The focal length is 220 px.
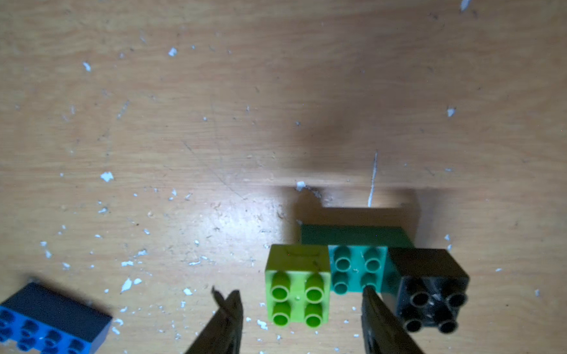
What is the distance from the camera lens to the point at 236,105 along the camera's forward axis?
0.115 meters

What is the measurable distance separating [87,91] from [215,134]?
0.069 meters

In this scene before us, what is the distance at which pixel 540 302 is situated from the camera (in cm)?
13.7

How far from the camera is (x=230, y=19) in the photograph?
0.335ft

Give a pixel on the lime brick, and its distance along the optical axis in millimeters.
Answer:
(298, 287), 96 millimeters

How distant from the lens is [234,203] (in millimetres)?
134

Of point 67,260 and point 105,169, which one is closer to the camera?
point 105,169

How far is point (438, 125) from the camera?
0.351 ft

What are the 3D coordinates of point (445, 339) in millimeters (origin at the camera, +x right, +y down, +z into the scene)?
(122, 114, 155)

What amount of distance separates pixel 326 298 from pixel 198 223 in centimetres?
8.9

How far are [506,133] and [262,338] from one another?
20.4cm

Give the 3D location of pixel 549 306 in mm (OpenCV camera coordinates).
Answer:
(184, 84, 137)

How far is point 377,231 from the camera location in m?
0.124

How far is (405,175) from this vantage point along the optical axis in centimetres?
11.7

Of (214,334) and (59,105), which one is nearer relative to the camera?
(214,334)

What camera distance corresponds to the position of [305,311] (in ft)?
0.327

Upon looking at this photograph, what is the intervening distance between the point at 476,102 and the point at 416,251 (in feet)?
0.248

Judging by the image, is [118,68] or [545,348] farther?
[545,348]
